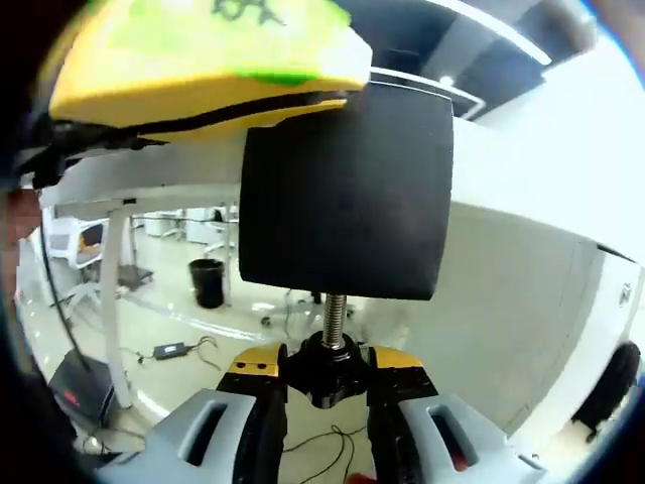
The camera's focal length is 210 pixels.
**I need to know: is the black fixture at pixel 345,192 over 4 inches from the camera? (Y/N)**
N

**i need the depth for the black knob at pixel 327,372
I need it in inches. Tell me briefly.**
I'd estimate 3 inches.

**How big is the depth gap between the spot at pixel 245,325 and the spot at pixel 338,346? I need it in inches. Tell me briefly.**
40 inches behind.

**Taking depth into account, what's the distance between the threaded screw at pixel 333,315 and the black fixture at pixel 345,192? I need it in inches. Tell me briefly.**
Roughly 2 inches in a straight line.

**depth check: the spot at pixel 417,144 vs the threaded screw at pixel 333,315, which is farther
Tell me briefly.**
the threaded screw at pixel 333,315

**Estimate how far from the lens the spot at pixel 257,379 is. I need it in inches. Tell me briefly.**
About 3 inches from the camera.

